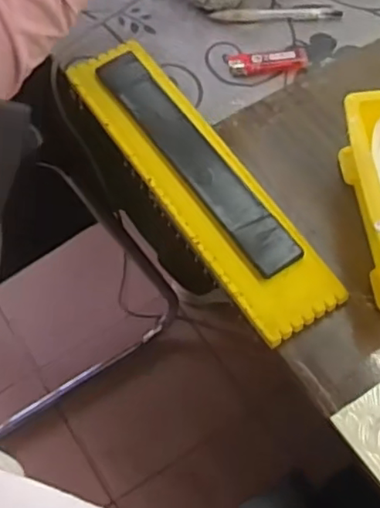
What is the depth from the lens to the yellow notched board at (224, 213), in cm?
53.2
